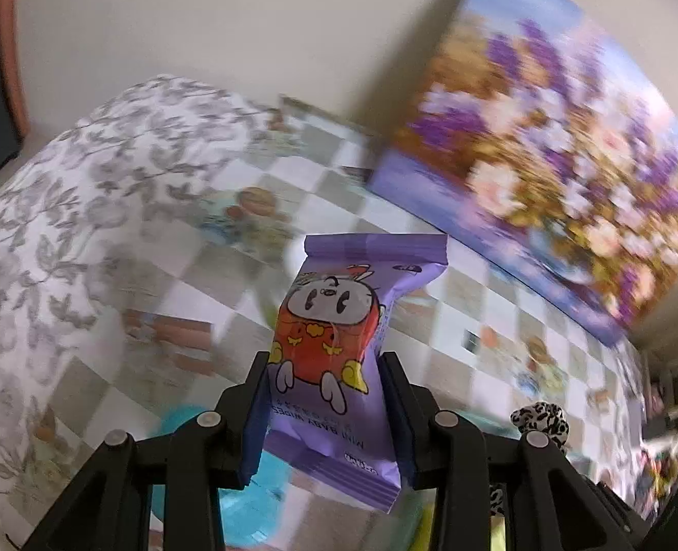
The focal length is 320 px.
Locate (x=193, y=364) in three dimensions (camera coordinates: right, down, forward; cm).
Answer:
(-12.5, 7.7, 24.3)

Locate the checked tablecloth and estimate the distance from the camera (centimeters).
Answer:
(462, 258), 41.2 centimeters

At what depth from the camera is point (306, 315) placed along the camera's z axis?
0.10 m

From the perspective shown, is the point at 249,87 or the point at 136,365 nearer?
the point at 136,365

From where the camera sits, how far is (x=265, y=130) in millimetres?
427

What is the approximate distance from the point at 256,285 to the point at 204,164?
0.19 meters

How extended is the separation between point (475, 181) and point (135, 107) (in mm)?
532

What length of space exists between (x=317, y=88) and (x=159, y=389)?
467 millimetres

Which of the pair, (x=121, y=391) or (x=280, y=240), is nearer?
(x=121, y=391)

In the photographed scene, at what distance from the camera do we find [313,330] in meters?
0.10

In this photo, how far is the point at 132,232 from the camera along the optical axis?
0.28 m

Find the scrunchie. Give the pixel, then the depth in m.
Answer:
[543, 417], 0.166 m

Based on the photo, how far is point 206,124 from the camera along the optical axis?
0.40 m

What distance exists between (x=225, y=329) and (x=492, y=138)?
0.37 m

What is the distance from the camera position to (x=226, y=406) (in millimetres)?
81

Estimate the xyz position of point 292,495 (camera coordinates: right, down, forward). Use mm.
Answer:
(-37, 183, 213)

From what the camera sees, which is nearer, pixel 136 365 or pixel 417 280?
pixel 417 280

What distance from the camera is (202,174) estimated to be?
0.35m

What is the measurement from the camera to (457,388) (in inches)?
12.20
